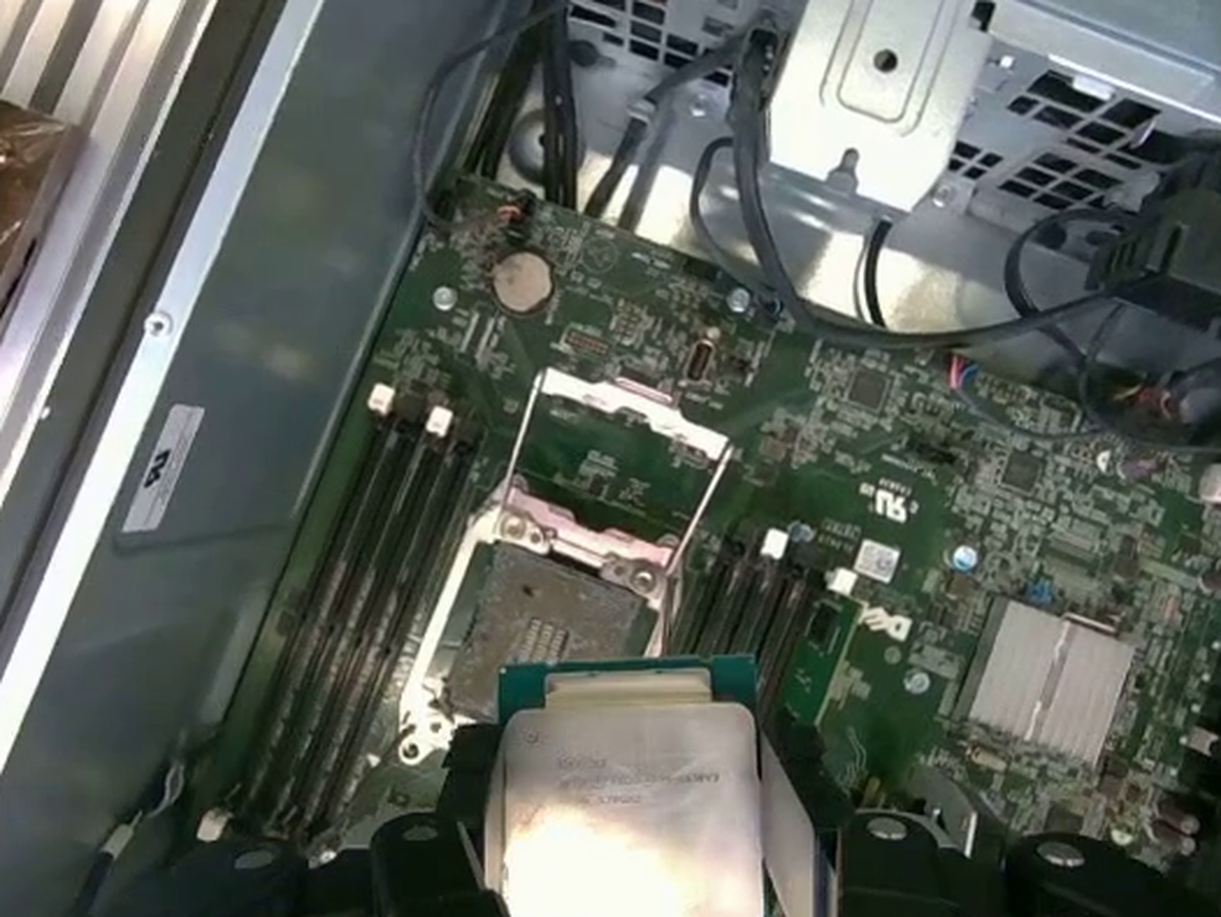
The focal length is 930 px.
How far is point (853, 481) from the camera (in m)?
0.310
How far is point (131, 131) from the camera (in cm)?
34.8
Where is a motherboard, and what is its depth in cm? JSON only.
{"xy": [600, 458], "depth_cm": 31.2}
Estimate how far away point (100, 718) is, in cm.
22.7
